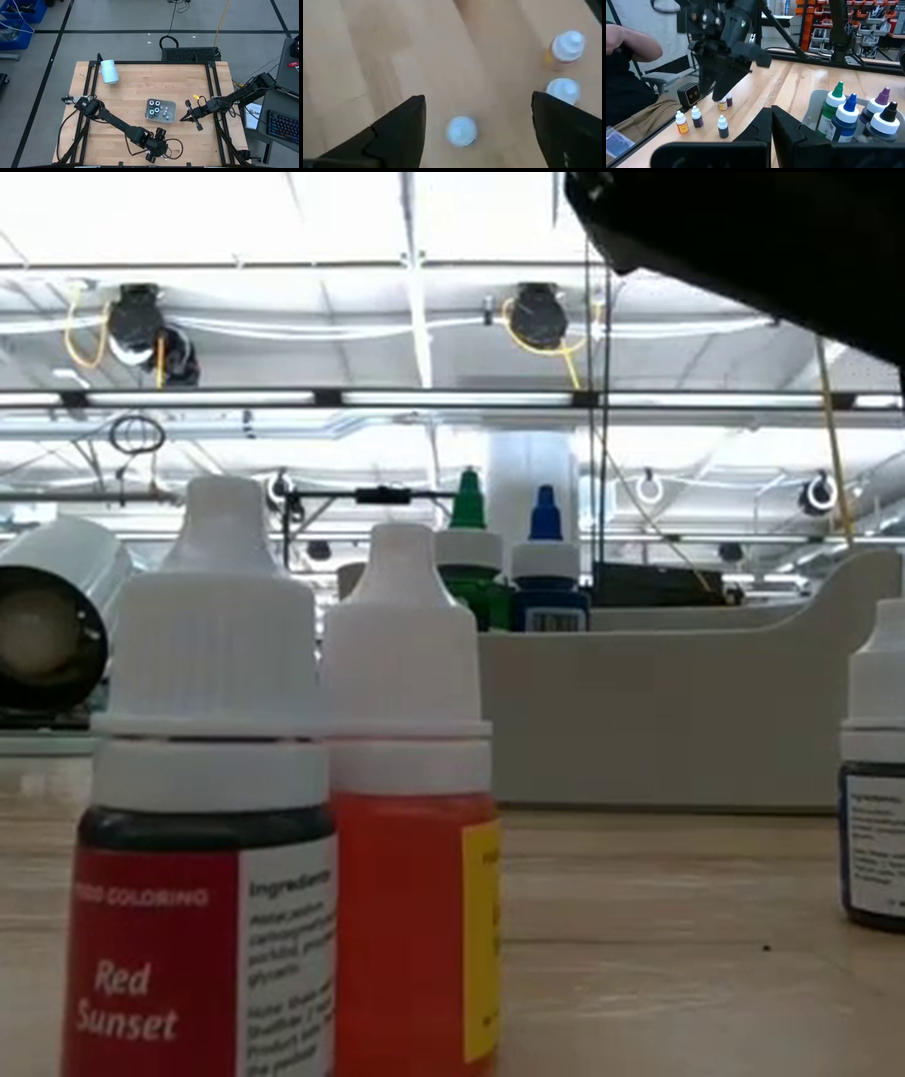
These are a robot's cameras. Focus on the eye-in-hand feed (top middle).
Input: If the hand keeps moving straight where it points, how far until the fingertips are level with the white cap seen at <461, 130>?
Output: 2.9cm
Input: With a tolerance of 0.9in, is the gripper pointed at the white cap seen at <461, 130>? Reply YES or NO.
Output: NO
